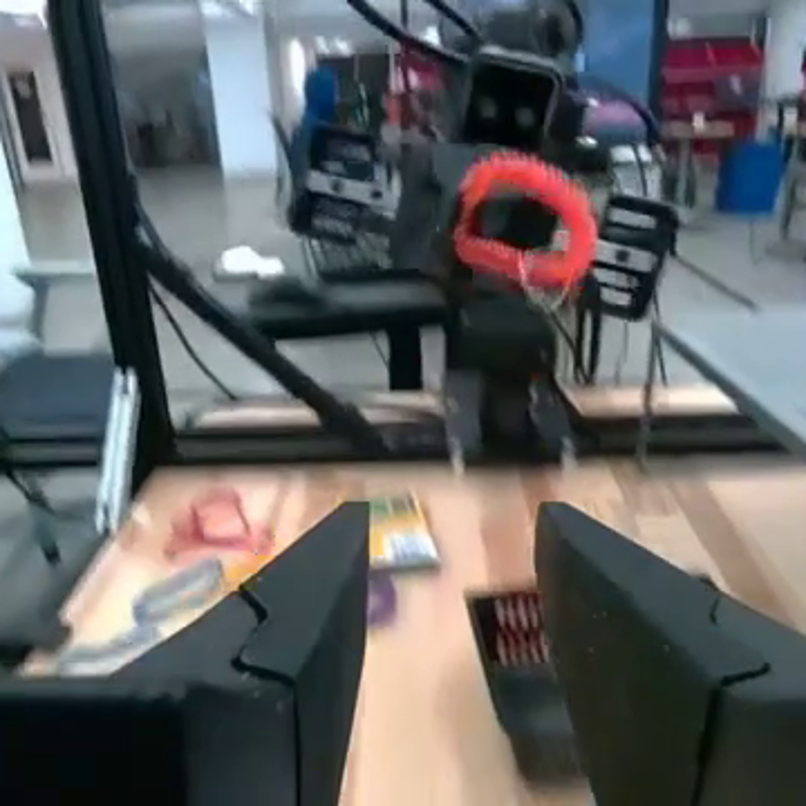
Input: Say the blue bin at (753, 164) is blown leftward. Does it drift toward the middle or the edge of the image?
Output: The middle
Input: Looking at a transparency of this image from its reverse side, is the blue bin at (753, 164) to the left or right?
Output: Left
